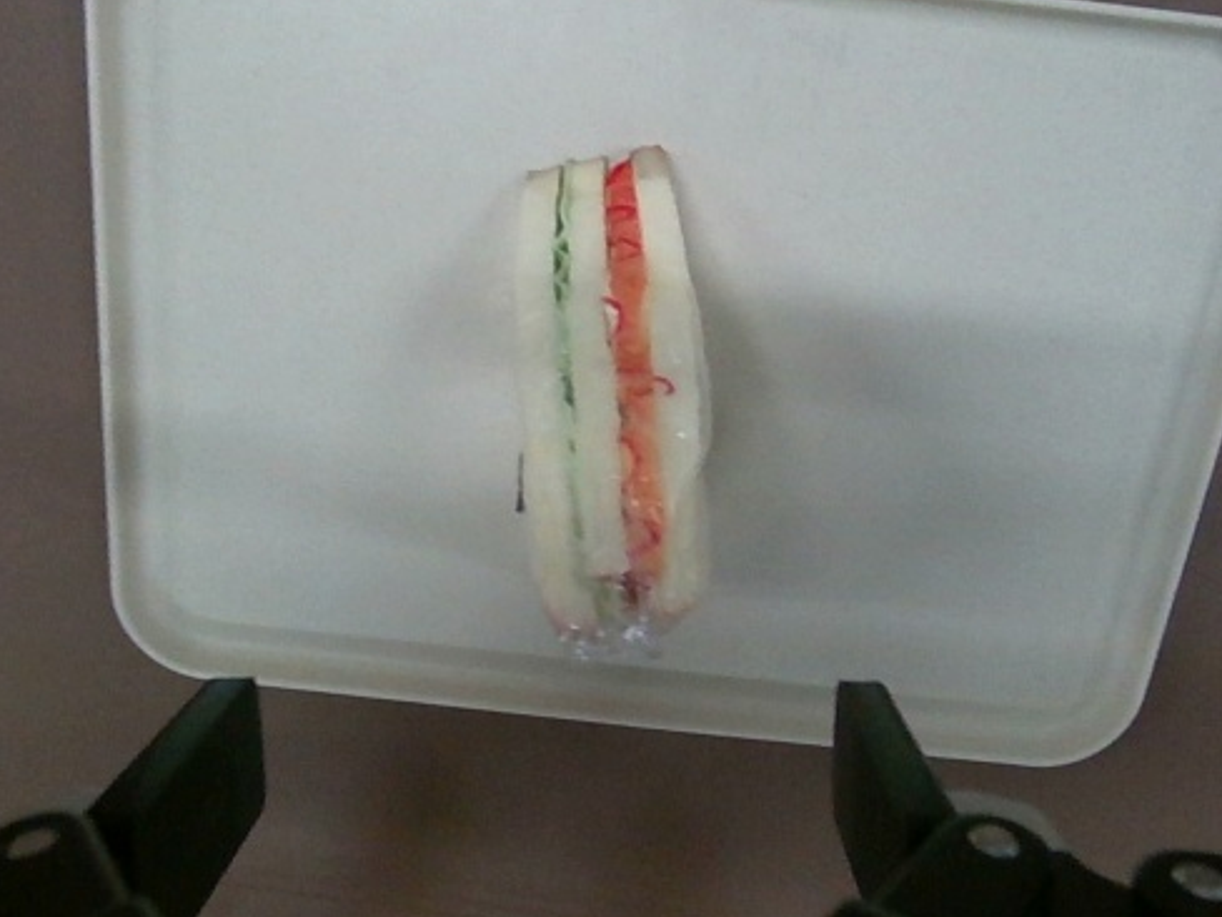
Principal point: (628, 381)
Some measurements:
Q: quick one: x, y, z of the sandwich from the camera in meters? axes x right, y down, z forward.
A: [-0.004, 0.006, 0.267]
